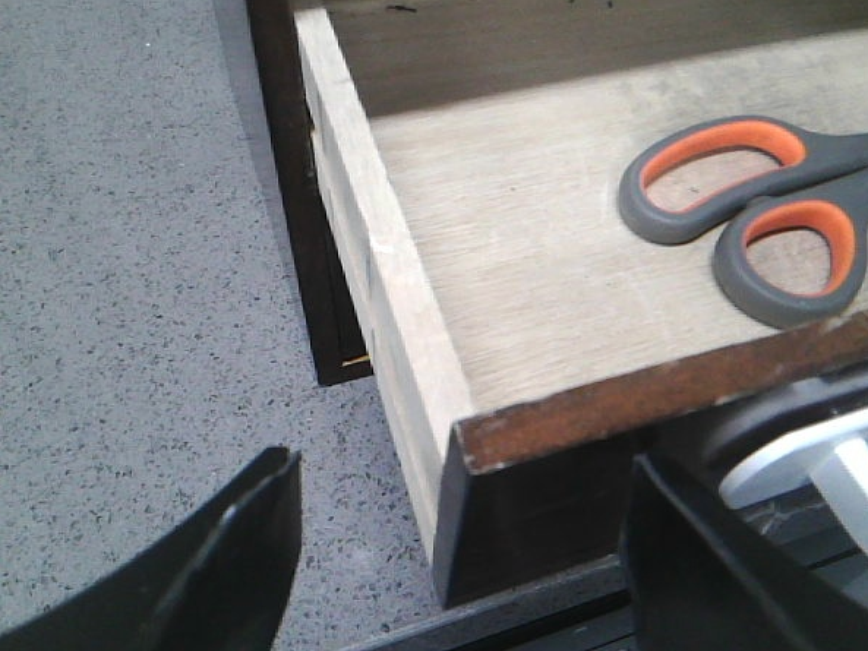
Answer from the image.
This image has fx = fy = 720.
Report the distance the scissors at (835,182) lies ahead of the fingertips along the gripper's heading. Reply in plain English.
About 5.7 inches.
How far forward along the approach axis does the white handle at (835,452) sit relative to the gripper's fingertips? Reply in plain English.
About 0.8 inches, forward only.
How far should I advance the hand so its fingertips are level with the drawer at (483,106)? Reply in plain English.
7.2 inches along the approach axis.
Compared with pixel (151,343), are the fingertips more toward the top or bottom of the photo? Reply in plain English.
The fingertips are nearer the bottom of the photo than pixel (151,343).
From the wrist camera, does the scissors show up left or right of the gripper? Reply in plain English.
Should be right.
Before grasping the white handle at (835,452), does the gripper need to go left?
no
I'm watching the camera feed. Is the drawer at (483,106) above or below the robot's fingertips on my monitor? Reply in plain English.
In the 2D image, the drawer at (483,106) is above the robot's fingertips.
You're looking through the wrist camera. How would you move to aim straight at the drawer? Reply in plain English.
Shift it 0.4 inches right and 1.7 inches up.
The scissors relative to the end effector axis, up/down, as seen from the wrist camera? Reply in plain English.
Estimate: 0.9 inches up.
